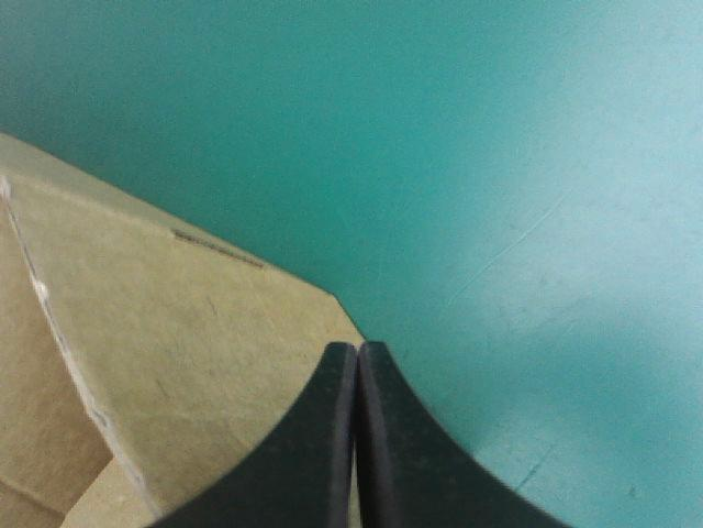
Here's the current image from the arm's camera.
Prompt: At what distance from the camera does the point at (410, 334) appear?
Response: 26.6 centimetres

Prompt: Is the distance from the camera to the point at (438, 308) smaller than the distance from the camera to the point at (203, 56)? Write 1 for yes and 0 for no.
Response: 1

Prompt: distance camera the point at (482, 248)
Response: 25.7 centimetres

